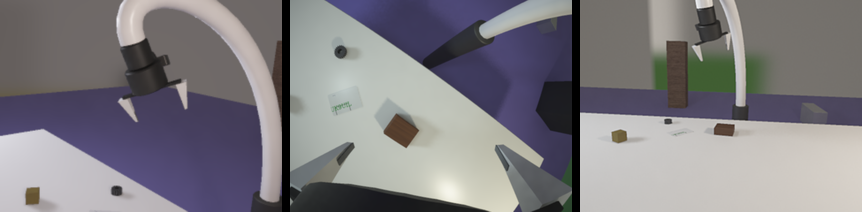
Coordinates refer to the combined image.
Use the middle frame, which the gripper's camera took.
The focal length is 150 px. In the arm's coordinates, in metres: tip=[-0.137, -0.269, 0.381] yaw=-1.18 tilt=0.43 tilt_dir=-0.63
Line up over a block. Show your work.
Block: at (401, 131)
Where the gripper would land: (393, 107)
Offset right in the picture ≈ 0.013 m
Offset up in the picture ≈ -0.056 m
Picture right, in the arm's axes = (cos(yaw), sin(yaw)) = (cos(-1.18), sin(-1.18)) = (0.381, -0.925)
Picture up, in the arm's axes = (-sin(yaw), cos(yaw)) = (0.925, 0.381)
Move = offset right × picture right + offset up × picture up = 0.013 × (0.381, -0.925) + (-0.056) × (0.925, 0.381) = (-0.047, -0.033) m
Target = tip + move = (-0.137, -0.269) + (-0.047, -0.033) = (-0.184, -0.302) m
Distance to move = √((-0.047)² + (-0.033)²) = 0.057 m
Lined up already (within 0.02 m)? 0.057 ≥ 0.02, so no
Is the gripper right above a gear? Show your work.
Gear: at (339, 50)
Where the gripper would land: (393, 107)
Offset right in the picture ≈ -0.146 m
Offset up in the picture ≈ 0.148 m
Picture right, in the arm's axes = (cos(yaw), sin(yaw)) = (cos(-1.18), sin(-1.18)) = (0.381, -0.925)
Picture up, in the arm's axes = (-sin(yaw), cos(yaw)) = (0.925, 0.381)
Move = offset right × picture right + offset up × picture up = -0.146 × (0.381, -0.925) + 0.148 × (0.925, 0.381) = (0.081, 0.191) m
Target = tip + move = (-0.137, -0.269) + (0.081, 0.191) = (-0.056, -0.078) m
Distance to move = √(0.081² + 0.191²) = 0.207 m
Lined up (within 0.02 m)? 0.207 ≥ 0.02, so no
